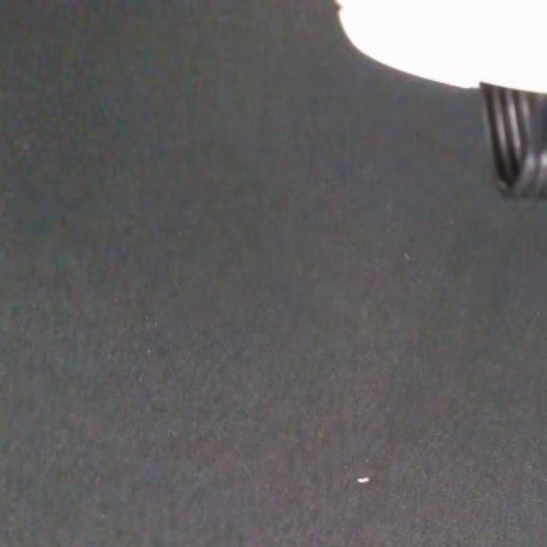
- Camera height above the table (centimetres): 23
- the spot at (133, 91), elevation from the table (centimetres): 0
